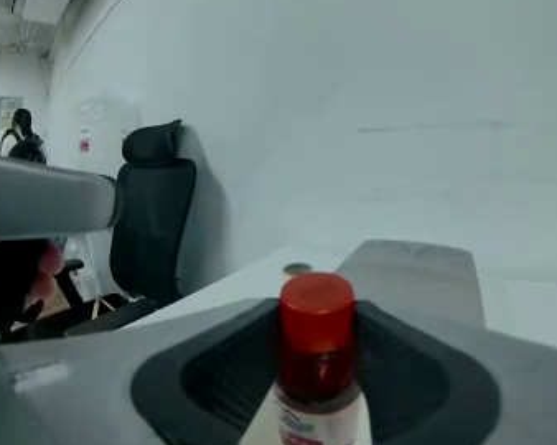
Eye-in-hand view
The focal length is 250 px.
Prompt: Estimate the distance that separates the spot at (172, 173) and the spot at (534, 111). Measure in metres. Answer in JSON.
Response: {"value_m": 1.020}

Prompt: For my depth test, please say which of the spot at (534, 111) and the spot at (271, 139) is the farther object. Answer in JSON.
Response: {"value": "spot at (271, 139)"}

Prompt: Next, the distance between the spot at (271, 139) and the spot at (106, 135). Measure in metres. Answer in JSON.
Response: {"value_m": 0.891}

